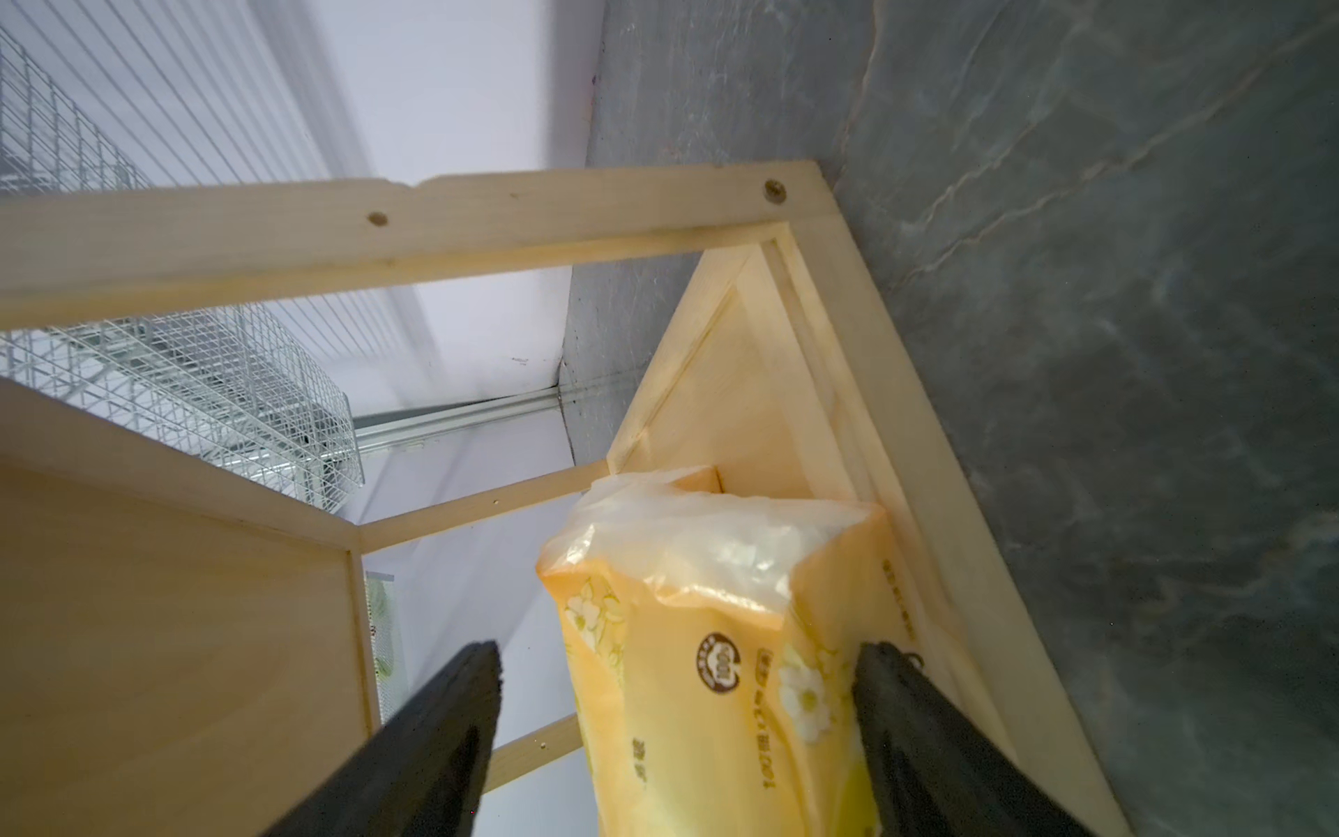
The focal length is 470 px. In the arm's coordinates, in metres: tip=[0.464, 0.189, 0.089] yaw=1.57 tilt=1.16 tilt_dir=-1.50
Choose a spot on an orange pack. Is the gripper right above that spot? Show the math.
Orange pack: at (724, 688)
Spot straight below the gripper: (724, 654)
Error right in the picture ~ 0.003 m
Error up in the picture ~ -0.007 m
Picture right, in the arm's axes = (cos(yaw), sin(yaw)) = (cos(1.57), sin(1.57)) = (0.001, 1.000)
Picture up, in the arm's axes = (-sin(yaw), cos(yaw)) = (-1.000, 0.001)
Move = error right * picture right + error up * picture up = 0.003 * (0.001, 1.000) + (-0.007) * (-1.000, 0.001) = (0.007, 0.003) m
New position = tip + move = (0.464, 0.189) + (0.007, 0.003) = (0.471, 0.192) m
Distance to move = sqrt(0.007**2 + 0.003**2) = 0.008 m
Lined up (within 0.02 m)? 0.008 < 0.02, so yes
